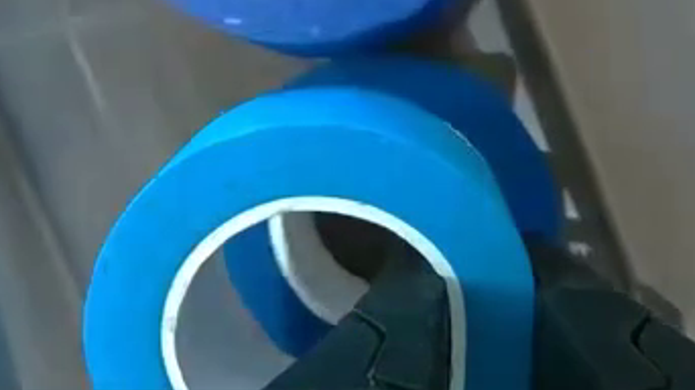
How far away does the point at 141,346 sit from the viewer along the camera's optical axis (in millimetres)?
92

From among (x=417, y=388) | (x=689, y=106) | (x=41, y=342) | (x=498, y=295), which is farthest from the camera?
(x=41, y=342)

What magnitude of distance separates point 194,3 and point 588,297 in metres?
0.07

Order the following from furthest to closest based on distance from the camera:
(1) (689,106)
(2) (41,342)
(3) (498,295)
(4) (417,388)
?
(2) (41,342), (1) (689,106), (3) (498,295), (4) (417,388)

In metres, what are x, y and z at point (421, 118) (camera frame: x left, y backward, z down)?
(-0.010, -0.091, -0.011)

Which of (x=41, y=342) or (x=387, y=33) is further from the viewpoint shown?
(x=41, y=342)

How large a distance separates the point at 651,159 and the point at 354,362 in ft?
0.32

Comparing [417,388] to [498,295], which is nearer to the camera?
[417,388]

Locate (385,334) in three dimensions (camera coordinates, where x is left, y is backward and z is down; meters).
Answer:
(-0.004, -0.071, 0.015)

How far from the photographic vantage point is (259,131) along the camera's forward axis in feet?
0.27

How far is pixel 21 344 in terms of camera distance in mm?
163

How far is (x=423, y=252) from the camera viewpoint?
0.275 feet

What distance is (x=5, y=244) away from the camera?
6.34 inches

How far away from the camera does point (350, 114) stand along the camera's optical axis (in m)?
0.09

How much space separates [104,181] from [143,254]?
0.07 m

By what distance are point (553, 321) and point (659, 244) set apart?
0.248ft

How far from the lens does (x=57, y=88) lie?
156 millimetres

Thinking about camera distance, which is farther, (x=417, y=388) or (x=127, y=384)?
(x=127, y=384)

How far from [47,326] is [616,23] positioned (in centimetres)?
14.6

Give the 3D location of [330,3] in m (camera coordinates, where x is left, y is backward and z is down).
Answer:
(0.002, -0.089, -0.026)

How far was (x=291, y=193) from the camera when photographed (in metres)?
0.08

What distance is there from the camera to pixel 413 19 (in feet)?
0.31

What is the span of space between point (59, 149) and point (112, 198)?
0.65 inches
